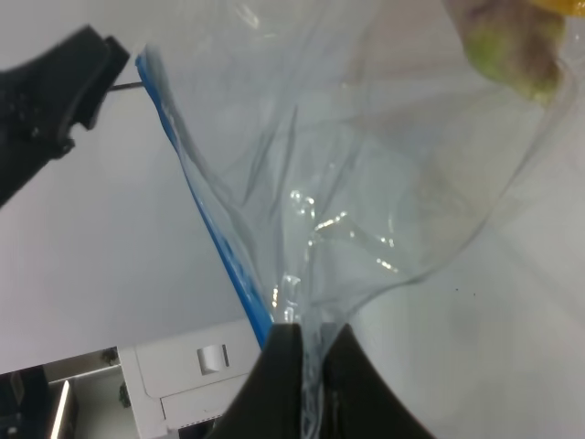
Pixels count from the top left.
The scene depth at pixel (125, 144) is 66.5 centimetres.
Depth comparison of pixel (157, 380) and pixel (65, 178): the farther is pixel (157, 380).
The distance between the lens and pixel (57, 247) is 69.7 centimetres.
Checking pixel (467, 385) against pixel (224, 346), the farther from the camera turns out to be pixel (224, 346).
Pixel (101, 207) lies at roughly 68.9 centimetres from the camera.
